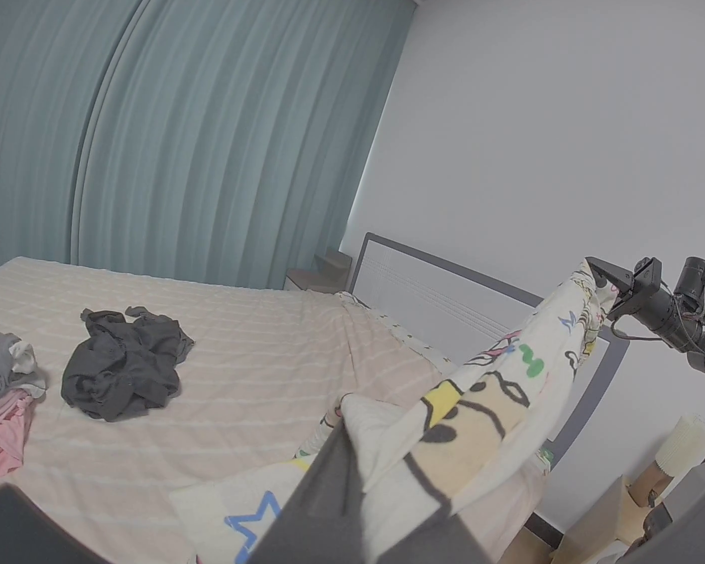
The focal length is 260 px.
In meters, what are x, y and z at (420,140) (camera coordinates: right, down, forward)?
(0.397, -0.838, 1.393)

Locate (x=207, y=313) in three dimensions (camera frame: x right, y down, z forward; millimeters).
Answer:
(-596, 128, 991)

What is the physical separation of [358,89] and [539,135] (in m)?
1.30

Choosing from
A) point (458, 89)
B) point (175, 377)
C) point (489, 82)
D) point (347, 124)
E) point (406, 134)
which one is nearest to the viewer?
point (175, 377)

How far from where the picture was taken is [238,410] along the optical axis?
1.902 ft

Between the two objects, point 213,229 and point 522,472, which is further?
point 213,229

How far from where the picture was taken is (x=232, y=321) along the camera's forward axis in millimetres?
997

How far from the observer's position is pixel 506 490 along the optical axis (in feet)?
1.55

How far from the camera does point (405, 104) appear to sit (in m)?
1.54

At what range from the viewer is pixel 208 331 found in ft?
2.85

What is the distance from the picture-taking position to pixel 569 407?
0.62 meters

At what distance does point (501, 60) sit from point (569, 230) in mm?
978

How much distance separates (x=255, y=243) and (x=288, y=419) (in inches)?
49.43

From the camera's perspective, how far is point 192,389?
0.59 metres

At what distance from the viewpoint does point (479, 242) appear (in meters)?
1.03

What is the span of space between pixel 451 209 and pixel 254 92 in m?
1.30

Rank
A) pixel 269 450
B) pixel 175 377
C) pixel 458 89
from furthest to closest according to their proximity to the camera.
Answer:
pixel 458 89 → pixel 175 377 → pixel 269 450

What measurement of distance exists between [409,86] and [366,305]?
1535mm

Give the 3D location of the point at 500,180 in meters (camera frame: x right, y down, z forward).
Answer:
(0.630, -0.434, 0.965)

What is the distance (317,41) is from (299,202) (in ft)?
3.62

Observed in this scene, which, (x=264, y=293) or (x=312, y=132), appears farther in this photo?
(x=312, y=132)

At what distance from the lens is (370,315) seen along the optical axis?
1183 millimetres

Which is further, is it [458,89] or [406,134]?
[406,134]
